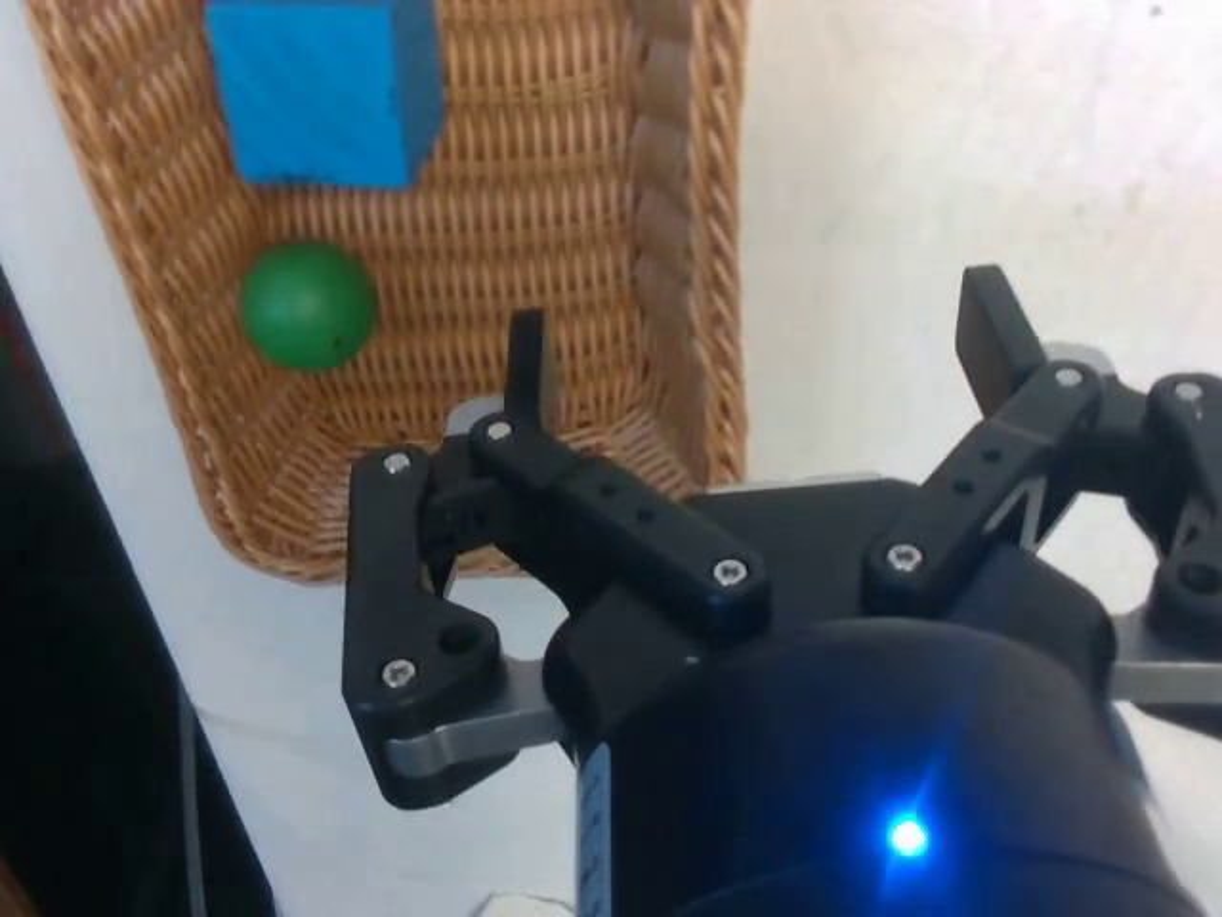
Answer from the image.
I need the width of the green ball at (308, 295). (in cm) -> approximately 4.3 centimetres
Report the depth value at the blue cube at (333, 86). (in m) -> approximately 0.313 metres
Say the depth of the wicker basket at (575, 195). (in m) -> approximately 0.386 metres
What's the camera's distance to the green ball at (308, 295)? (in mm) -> approximately 376 millimetres
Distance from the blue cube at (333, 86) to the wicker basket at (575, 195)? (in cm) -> approximately 9.6 centimetres
